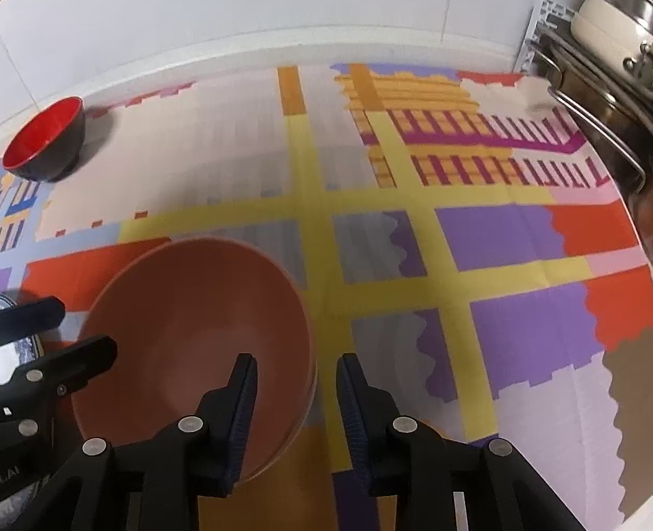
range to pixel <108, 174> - 27.7cm
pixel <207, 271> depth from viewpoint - 17.1cm
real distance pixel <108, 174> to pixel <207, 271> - 21.6cm
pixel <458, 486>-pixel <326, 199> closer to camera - pixel <458, 486>
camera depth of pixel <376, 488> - 6.8cm
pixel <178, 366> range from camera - 17.2cm
